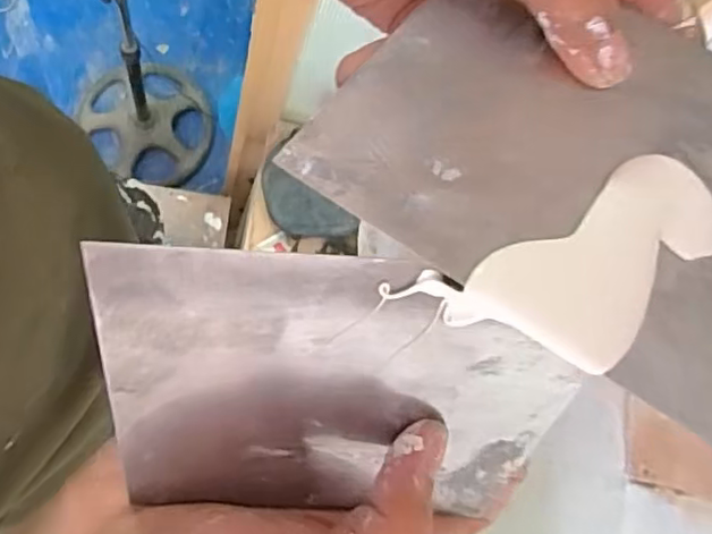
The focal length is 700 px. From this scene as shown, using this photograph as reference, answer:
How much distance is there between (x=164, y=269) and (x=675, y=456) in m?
0.707

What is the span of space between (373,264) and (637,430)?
72.1 centimetres

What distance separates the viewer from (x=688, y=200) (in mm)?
204

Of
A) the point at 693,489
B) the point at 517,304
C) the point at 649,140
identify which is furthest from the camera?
the point at 693,489

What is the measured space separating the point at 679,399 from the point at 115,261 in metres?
0.138

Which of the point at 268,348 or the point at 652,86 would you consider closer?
the point at 268,348

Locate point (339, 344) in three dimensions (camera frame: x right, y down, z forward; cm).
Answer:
(-0.6, 1.9, 19.0)

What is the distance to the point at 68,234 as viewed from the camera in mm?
413

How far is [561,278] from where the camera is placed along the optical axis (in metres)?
0.188

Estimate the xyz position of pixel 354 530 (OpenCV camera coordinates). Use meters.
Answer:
(-0.003, 0.068, 0.203)

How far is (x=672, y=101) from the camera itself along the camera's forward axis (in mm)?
209

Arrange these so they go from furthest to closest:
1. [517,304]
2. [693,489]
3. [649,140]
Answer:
[693,489] > [649,140] > [517,304]

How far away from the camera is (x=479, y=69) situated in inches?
7.66

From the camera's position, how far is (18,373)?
1.170 ft

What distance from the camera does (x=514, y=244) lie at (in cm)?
18.6

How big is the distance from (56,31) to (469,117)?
2.489 m

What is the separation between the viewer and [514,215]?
0.615 feet

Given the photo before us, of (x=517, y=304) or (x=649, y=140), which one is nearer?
(x=517, y=304)

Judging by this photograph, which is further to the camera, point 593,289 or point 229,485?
point 229,485

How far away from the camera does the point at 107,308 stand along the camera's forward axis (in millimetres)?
164

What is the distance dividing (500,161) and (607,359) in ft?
0.173

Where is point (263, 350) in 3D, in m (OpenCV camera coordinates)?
(-0.025, 0.021, 0.187)
